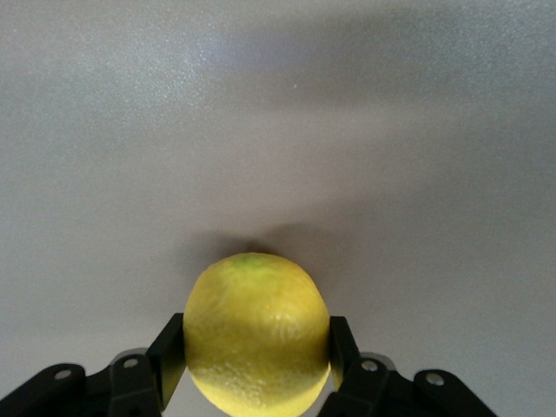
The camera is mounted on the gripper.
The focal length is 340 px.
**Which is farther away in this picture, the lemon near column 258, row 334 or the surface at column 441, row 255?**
surface at column 441, row 255

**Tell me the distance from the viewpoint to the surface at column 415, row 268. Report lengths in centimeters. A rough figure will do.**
17

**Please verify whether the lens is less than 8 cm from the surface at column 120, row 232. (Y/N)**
N

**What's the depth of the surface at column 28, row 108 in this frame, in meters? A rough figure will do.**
0.15

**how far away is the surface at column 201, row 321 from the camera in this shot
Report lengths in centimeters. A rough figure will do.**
13

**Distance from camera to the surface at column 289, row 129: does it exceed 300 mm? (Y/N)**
N

